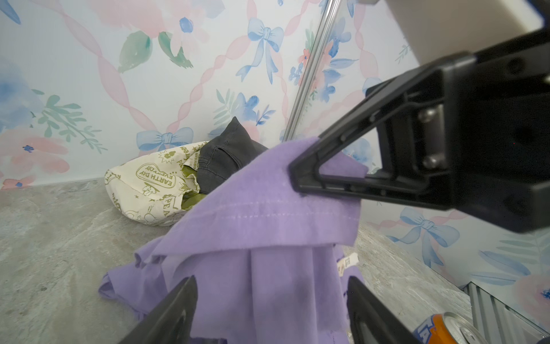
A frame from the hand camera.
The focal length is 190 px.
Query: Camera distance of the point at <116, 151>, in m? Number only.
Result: 0.451
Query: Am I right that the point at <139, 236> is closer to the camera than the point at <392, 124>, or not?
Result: No
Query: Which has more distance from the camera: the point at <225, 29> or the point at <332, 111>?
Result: point at <332, 111>
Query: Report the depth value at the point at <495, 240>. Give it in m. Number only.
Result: 0.495
